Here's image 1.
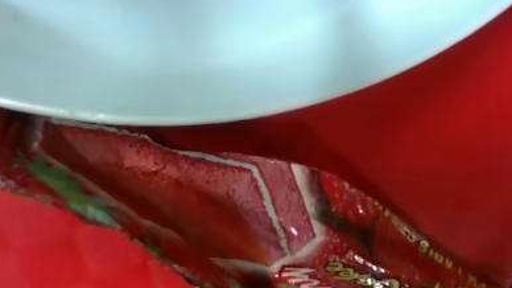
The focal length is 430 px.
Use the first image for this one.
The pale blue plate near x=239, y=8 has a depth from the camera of 85 millimetres.
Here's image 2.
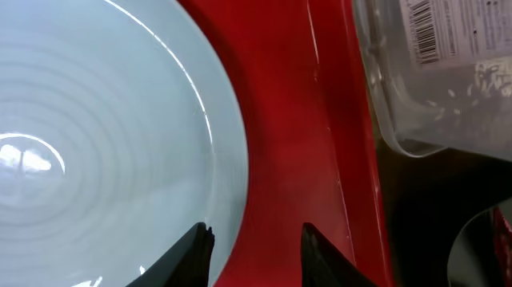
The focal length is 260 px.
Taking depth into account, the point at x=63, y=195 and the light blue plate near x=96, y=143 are 28 millimetres apart.
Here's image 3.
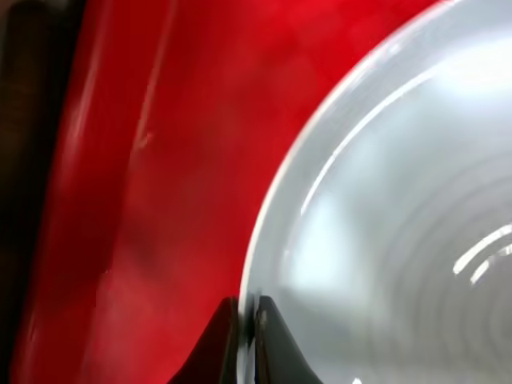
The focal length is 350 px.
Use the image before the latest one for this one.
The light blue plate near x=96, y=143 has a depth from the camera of 114 millimetres.
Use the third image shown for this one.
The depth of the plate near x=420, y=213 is 95 millimetres.
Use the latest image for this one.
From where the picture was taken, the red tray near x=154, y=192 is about 102 millimetres away.
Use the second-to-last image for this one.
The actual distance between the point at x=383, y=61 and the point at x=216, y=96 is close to 96 millimetres.
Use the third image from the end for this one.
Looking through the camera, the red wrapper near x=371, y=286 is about 97 millimetres away.
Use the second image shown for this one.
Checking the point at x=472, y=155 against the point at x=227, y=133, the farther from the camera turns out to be the point at x=472, y=155.
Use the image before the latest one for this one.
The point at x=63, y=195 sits 115 millimetres from the camera.
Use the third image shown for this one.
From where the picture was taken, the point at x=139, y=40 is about 92 millimetres away.
